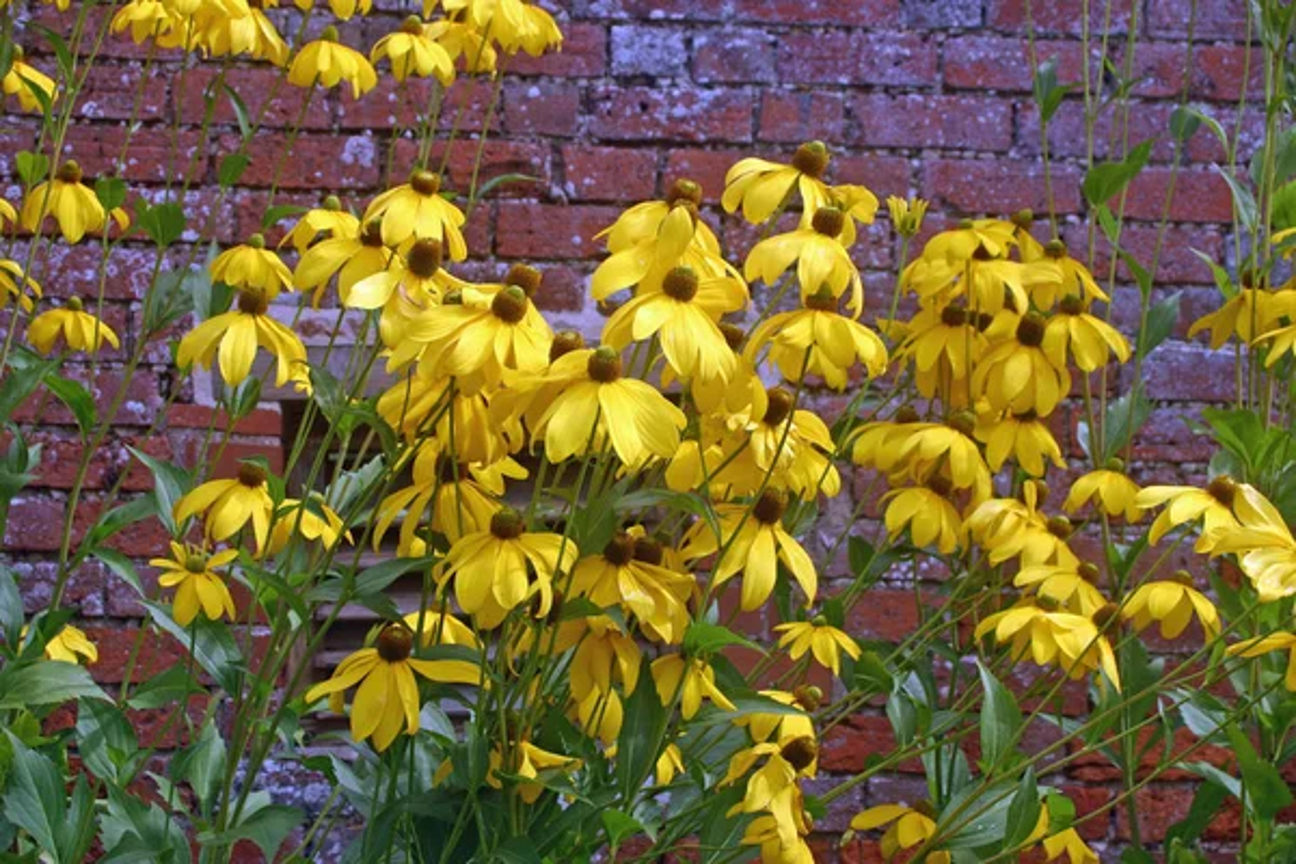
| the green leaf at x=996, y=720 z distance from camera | 214 centimeters |
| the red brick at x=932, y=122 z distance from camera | 312 centimeters |
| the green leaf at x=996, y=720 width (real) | 3 centimeters |
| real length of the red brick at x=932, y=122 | 19 centimeters |
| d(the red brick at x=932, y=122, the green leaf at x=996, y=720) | 115 centimeters |
